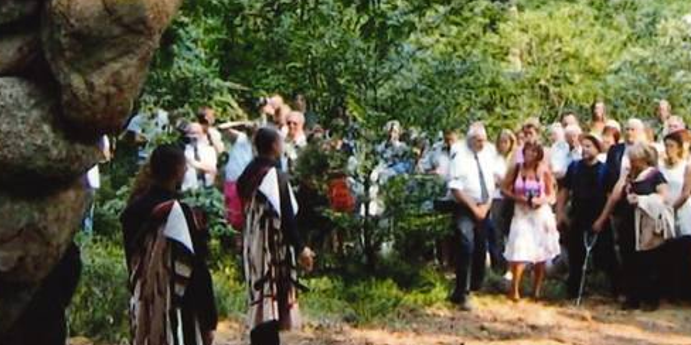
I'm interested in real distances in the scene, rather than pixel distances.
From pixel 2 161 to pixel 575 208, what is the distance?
10614 mm

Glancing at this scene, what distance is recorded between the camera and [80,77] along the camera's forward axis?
402 centimetres

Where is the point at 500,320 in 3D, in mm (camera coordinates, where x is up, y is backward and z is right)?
(-1454, -13343, 1523)

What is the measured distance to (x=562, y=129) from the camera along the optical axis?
1557 centimetres

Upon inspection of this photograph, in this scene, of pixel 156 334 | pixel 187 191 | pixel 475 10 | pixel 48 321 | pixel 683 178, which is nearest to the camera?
pixel 48 321

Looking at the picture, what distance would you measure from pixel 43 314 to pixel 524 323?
8335mm

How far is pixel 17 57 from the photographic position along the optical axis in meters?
4.11

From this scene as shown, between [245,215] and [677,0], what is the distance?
14.4m

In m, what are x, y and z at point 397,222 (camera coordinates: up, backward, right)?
(-0.51, -13.82, 0.53)

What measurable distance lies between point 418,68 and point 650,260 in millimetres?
3212

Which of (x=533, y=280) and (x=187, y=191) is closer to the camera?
(x=187, y=191)

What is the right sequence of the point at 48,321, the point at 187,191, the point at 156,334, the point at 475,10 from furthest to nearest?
the point at 475,10, the point at 187,191, the point at 156,334, the point at 48,321

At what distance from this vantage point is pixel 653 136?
1578 cm

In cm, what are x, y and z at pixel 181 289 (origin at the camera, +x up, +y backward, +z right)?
(-57, -683, -79)

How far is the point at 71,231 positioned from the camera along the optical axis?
437 centimetres

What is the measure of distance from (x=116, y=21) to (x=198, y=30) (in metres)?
6.52

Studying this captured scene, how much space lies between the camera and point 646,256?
1365 centimetres

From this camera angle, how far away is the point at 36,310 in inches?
215

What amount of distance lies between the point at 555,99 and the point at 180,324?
12153 mm

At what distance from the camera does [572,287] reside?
14.4 meters

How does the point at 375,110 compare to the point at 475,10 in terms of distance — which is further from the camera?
the point at 475,10

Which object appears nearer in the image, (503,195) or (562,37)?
(503,195)

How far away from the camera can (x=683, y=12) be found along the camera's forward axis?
21.5 metres
